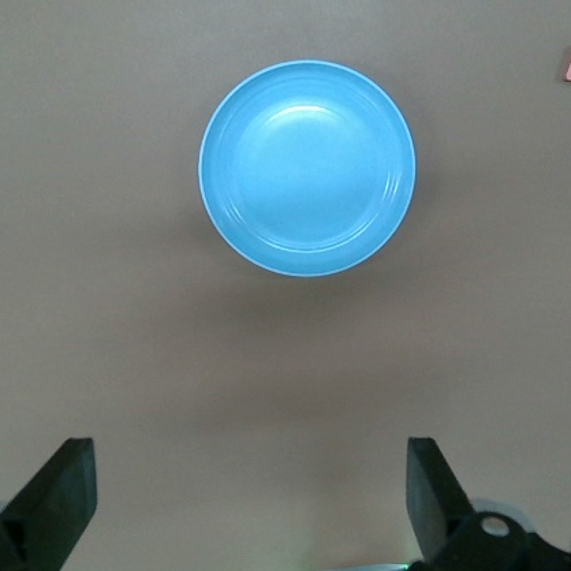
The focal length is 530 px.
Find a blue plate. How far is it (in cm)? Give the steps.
Position in the image: (309, 167)
Edge pixels: (198, 168), (415, 168)
Apparent size = 415 - 198 = 217 px
Real size ≈ 19.8 cm
Distance = focal length × real size / apparent size = 530 × 19.8 / 217 = 48.4 cm
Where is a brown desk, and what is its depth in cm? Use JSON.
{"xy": [49, 257], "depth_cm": 53.2}
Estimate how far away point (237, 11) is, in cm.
46.6
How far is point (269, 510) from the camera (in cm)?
61.4
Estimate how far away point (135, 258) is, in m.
0.531
